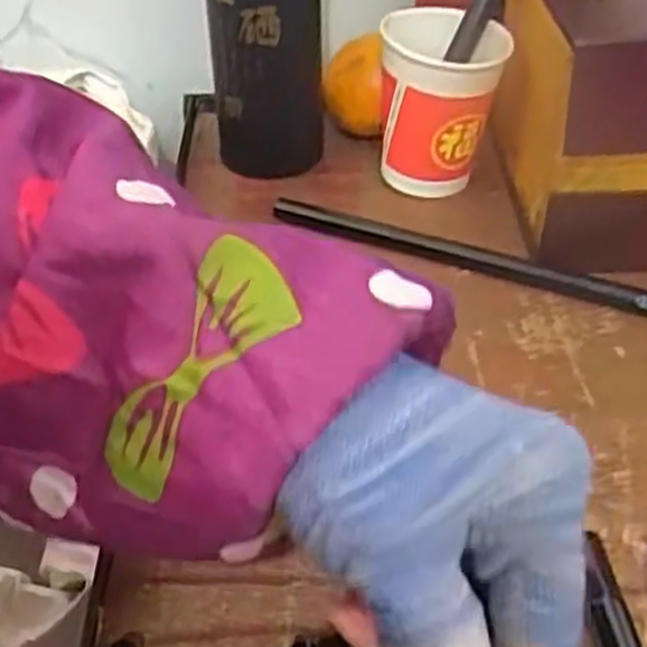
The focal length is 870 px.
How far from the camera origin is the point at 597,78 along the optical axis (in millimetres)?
389

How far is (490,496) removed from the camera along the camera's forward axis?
0.201m

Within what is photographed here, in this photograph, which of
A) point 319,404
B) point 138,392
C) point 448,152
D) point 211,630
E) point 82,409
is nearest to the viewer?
point 319,404

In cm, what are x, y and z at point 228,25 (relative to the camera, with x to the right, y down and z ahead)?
(-5.3, -16.7, 49.7)

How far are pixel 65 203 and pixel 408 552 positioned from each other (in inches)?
5.12

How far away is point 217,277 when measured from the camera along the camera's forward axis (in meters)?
0.217

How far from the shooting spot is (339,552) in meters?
0.191

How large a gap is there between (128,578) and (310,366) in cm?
16.3

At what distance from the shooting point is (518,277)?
1.499 feet

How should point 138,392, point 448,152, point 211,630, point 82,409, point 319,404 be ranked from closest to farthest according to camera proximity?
point 319,404
point 138,392
point 82,409
point 211,630
point 448,152

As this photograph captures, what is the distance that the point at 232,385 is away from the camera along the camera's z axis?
204mm

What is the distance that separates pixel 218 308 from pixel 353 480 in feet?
0.180

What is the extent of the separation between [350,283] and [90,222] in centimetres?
7.0

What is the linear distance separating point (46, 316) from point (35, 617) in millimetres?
219

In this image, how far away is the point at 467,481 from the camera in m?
0.198

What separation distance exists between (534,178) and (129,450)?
36.2cm

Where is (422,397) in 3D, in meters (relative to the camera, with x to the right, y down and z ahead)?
(0.024, 0.018, 0.208)

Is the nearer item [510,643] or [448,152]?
[510,643]

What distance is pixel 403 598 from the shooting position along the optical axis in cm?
19.2

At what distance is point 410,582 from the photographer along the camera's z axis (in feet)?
0.627

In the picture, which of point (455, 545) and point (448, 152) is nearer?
point (455, 545)

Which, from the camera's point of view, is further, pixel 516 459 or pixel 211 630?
pixel 211 630

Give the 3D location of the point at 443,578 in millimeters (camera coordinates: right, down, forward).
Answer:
(27, 58, 196)
